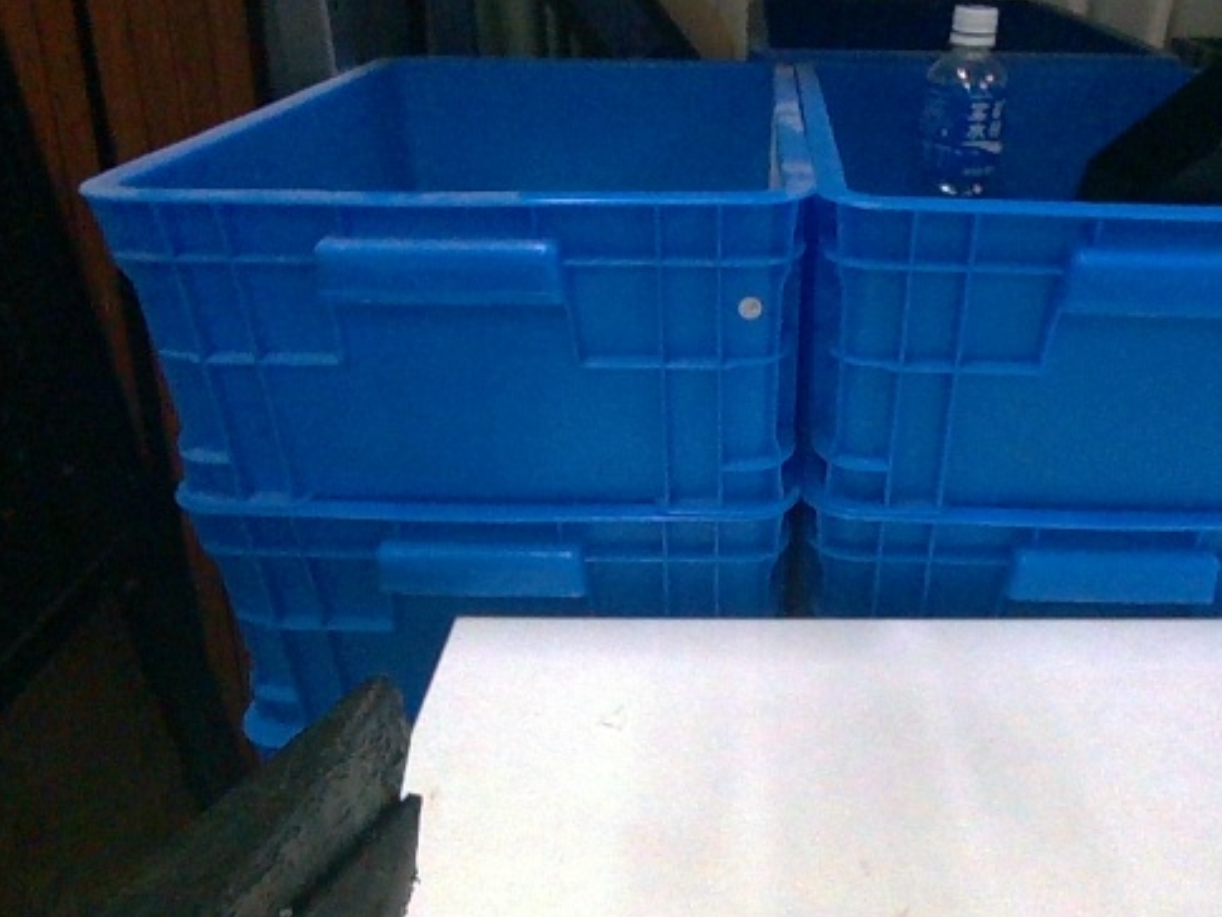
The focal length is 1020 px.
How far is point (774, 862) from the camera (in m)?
0.386
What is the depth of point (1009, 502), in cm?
50.2
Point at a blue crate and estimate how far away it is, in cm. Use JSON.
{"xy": [434, 278], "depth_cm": 42.4}
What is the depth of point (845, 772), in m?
0.427
